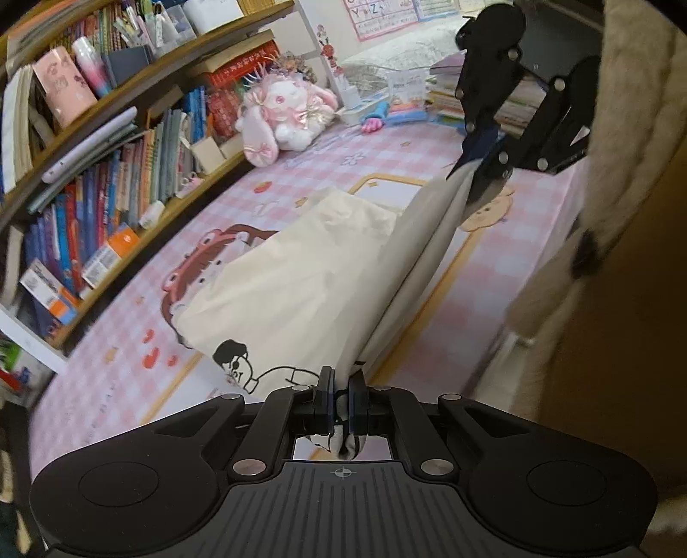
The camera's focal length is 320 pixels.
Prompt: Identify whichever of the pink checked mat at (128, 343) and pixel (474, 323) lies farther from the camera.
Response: I think the pink checked mat at (128, 343).

